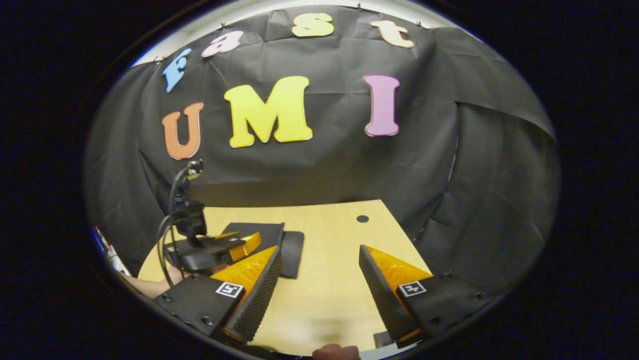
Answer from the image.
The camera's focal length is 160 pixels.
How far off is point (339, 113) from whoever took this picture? Approximately 21.3 in
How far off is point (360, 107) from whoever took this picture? Approximately 20.9 in
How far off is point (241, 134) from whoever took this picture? Approximately 22.1 in
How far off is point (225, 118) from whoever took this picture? Approximately 20.7 in
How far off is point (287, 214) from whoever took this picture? Approximately 27.7 in
